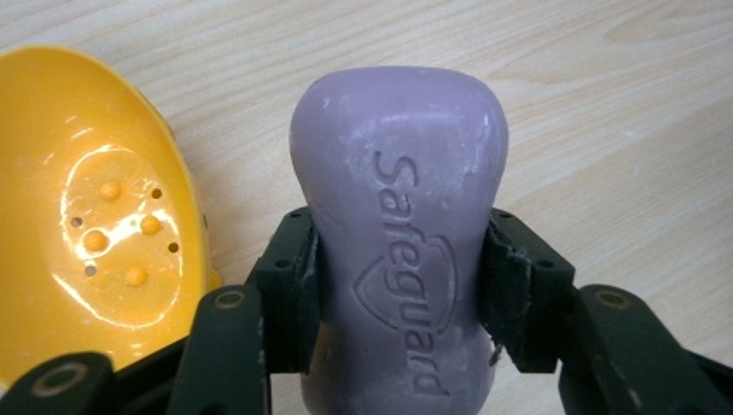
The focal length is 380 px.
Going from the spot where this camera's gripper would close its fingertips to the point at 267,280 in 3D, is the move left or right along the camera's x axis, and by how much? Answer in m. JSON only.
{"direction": "left", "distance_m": 0.028}

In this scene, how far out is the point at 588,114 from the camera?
0.228m

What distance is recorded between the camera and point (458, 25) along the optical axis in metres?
0.220

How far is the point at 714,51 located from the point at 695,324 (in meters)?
0.184

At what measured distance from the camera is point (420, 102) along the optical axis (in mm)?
70

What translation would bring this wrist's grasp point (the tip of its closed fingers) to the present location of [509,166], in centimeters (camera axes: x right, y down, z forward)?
(7.1, -3.1, 9.9)

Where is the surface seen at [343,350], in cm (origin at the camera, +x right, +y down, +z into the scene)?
(-0.5, 2.9, 7.7)

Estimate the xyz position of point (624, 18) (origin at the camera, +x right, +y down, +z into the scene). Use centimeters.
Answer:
(17.0, -12.5, 24.5)

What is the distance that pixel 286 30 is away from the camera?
200 millimetres

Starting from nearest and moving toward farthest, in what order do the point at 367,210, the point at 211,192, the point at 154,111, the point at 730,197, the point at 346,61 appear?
the point at 367,210 → the point at 154,111 → the point at 211,192 → the point at 346,61 → the point at 730,197

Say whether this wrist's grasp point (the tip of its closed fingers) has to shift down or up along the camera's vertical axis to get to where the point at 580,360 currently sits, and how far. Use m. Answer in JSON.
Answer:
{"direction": "down", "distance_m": 0.019}

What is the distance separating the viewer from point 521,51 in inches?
8.89

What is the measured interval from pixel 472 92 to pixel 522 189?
0.154m

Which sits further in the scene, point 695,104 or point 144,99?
point 695,104

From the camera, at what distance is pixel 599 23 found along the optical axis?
0.240 meters

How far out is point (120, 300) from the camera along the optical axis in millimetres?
143

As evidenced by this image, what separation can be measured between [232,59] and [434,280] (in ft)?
0.564

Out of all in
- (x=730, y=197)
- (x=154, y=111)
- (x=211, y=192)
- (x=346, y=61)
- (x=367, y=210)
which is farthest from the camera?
(x=730, y=197)

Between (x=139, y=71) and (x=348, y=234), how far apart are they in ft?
0.562

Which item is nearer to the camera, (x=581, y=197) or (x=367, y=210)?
(x=367, y=210)

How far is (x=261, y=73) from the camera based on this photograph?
194mm

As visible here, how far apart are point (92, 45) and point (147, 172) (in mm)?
84

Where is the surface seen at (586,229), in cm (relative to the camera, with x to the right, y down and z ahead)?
(12.7, 1.2, 21.6)

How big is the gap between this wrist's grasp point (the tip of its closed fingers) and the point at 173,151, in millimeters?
84

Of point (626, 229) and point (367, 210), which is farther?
point (626, 229)

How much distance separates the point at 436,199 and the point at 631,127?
0.229 meters

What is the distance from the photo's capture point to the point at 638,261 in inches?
8.60
